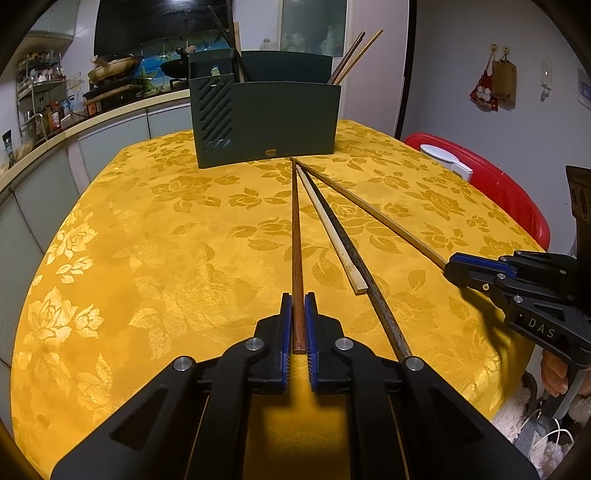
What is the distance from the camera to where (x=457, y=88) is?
47.23 inches

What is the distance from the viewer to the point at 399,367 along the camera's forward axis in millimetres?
66

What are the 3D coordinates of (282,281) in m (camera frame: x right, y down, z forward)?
(-0.008, 0.024, 0.146)

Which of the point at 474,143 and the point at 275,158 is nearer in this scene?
the point at 275,158

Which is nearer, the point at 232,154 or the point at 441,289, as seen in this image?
the point at 441,289

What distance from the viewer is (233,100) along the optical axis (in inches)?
9.28

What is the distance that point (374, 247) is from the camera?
17.5cm

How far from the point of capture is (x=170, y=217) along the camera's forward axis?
0.195 metres

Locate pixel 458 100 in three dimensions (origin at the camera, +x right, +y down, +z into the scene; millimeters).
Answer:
(1382, -1221, 1248)

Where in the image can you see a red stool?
(491, 177)

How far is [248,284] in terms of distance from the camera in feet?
0.468

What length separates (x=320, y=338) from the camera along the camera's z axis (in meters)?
0.082

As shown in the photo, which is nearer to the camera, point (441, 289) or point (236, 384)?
point (236, 384)

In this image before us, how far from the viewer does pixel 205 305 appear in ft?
0.420

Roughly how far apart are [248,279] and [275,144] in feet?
0.736

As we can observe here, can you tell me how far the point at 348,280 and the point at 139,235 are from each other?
0.183 metres

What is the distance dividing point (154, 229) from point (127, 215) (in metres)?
0.056

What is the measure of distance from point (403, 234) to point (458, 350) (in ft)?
0.372

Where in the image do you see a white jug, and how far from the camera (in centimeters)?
(447, 159), 51.6 centimeters

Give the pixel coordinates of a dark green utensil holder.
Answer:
[264,120]

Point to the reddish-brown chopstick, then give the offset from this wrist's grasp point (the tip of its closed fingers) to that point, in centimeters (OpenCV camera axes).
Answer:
(296, 236), offset (0.2, -4.1, 5.0)

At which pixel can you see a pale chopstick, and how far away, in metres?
(332, 229), 0.182 metres
